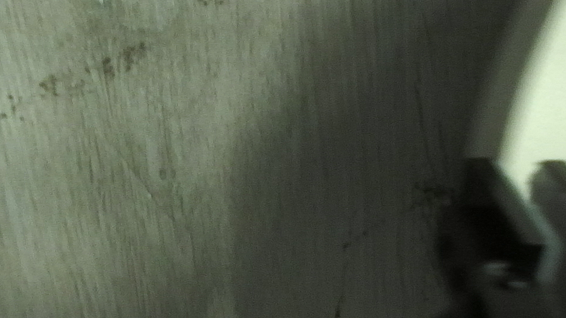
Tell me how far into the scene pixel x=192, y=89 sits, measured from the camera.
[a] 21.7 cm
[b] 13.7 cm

a

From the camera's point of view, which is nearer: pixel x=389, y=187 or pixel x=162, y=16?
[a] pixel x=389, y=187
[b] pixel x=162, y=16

b

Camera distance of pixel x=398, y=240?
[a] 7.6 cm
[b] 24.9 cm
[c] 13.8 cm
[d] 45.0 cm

b

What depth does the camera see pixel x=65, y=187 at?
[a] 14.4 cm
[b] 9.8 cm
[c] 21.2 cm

c

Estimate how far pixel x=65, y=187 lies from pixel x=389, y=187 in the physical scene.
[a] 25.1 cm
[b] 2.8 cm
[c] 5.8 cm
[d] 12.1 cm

d

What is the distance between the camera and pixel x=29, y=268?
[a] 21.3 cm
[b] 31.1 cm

a

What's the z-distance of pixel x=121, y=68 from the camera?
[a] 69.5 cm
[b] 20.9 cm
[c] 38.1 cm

b

